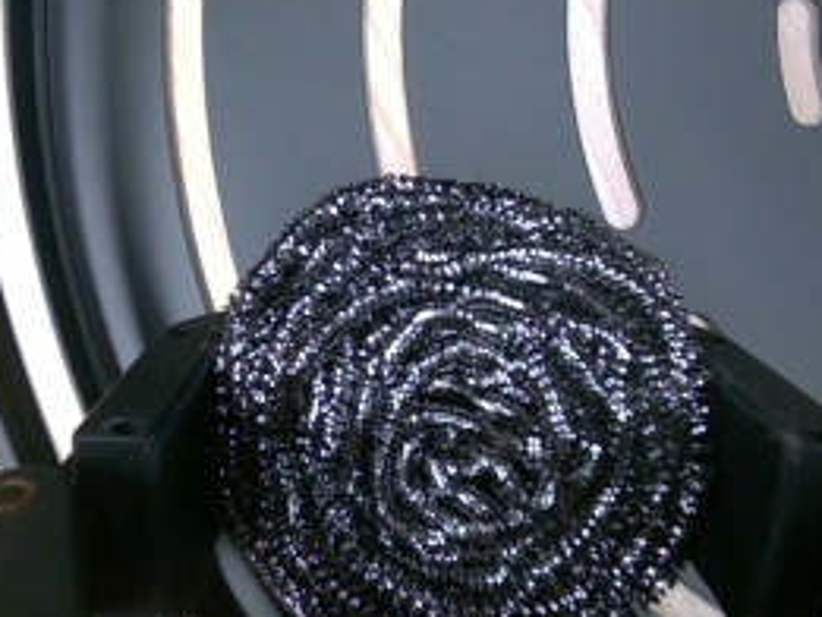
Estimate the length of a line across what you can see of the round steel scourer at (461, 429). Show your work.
Real span ≈ 4.7 cm
Opposite edges: (225, 429), (703, 429)
Span in pixels = 703 − 225 = 478 px
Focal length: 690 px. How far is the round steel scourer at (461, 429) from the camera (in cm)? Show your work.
Distance from the camera = focal length × real span / span in pixels = 690 × 4.7 / 478 = 6.8 cm
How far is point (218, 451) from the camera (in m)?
0.072
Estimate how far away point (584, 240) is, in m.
0.065
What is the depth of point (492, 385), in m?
0.062
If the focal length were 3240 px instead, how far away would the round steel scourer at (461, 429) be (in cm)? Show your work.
Distance from the camera = focal length × real span / span in pixels = 3240 × 4.7 / 478 = 31.9 cm
